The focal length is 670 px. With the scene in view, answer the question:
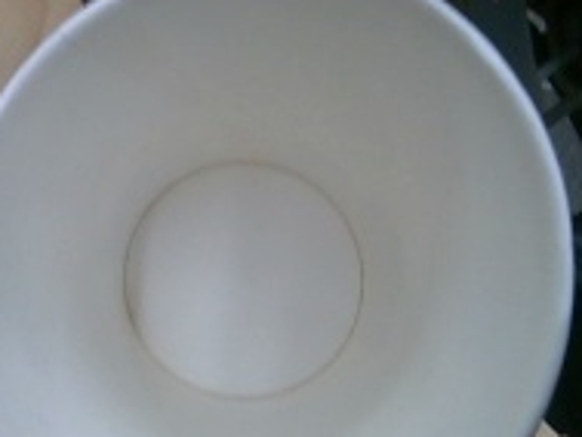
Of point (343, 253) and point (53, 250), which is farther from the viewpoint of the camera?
point (343, 253)

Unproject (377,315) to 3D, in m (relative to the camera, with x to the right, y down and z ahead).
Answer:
(0.012, 0.014, 0.102)

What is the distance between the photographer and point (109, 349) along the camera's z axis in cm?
9.4

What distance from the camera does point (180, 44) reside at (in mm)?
81

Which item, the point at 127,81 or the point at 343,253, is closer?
the point at 127,81

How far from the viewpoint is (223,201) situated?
0.105m

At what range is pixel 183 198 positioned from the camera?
0.341ft

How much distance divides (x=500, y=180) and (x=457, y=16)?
0.019 metres

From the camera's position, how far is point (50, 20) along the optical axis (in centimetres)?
29.1

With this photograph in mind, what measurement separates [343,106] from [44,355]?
50mm

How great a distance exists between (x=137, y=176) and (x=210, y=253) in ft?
0.060

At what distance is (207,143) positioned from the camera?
9.9cm

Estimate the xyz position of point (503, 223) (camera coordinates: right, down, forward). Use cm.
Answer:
(2.4, 0.1, 8.3)

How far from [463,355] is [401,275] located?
0.016 meters

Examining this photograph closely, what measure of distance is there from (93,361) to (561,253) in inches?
2.31

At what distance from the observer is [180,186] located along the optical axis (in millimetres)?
103

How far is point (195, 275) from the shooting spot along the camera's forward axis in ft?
0.347

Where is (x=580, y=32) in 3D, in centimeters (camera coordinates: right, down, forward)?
(4.9, -3.2, 12.8)

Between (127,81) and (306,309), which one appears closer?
(127,81)

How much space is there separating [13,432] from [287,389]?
0.046 m

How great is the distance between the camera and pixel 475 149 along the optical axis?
83 millimetres
